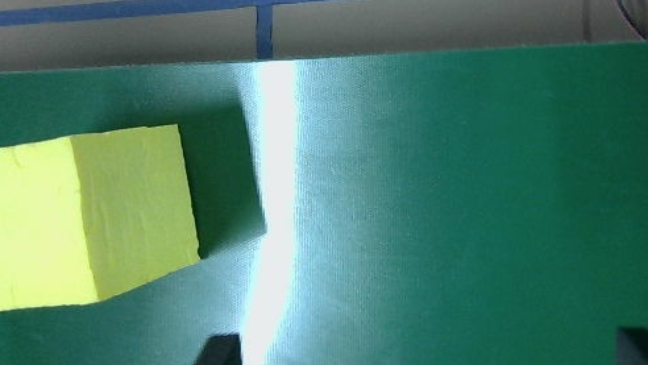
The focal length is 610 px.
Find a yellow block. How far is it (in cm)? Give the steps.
Pixel: (81, 233)
Opposite edges: (65, 137), (95, 301)
Size in the image = √((95 − 65)² + (301 − 137)²) = 167 px
Actual size ≈ 6.2 cm
Depth = focal length × actual size / size in the image = 610 × 6.2 / 167 = 22.6 cm
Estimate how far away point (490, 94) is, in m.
0.228
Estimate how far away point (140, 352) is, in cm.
28.0
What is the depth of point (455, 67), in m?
0.232
